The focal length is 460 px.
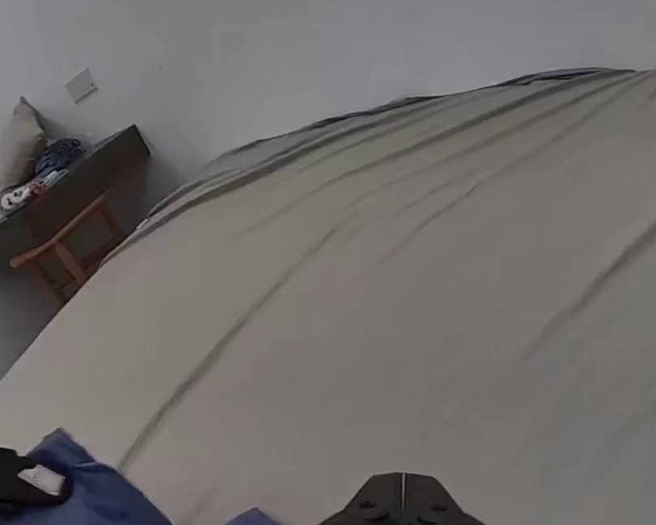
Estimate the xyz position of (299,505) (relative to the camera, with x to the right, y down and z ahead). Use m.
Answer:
(-0.033, 0.227, 0.398)

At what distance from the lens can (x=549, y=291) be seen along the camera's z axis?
48.0cm

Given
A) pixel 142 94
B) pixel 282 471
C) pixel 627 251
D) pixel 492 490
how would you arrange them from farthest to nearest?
pixel 142 94, pixel 627 251, pixel 282 471, pixel 492 490

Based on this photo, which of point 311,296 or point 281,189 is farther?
point 281,189

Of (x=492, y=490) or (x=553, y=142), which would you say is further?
(x=553, y=142)

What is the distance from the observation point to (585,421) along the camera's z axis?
341mm

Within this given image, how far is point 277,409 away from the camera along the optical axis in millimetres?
512

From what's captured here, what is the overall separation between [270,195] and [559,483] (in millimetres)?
891

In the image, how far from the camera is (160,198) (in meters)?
1.910

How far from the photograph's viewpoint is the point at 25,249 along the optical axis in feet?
4.615

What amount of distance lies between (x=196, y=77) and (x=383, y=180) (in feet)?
3.084

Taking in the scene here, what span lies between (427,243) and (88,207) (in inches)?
51.10

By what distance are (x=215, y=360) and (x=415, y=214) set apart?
0.384m

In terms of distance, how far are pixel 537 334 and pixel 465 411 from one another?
0.116m

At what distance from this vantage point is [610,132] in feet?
2.372

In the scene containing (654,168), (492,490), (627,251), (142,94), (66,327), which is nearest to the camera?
(492,490)

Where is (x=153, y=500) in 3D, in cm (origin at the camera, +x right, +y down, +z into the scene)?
(-21.0, 26.6, 46.7)

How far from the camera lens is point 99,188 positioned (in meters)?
1.545

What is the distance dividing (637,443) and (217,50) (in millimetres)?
1502

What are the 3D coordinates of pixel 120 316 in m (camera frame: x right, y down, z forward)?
(-0.430, 0.104, 0.896)

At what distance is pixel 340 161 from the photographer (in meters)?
1.073

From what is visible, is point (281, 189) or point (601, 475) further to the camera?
point (281, 189)

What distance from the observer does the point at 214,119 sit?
5.134ft
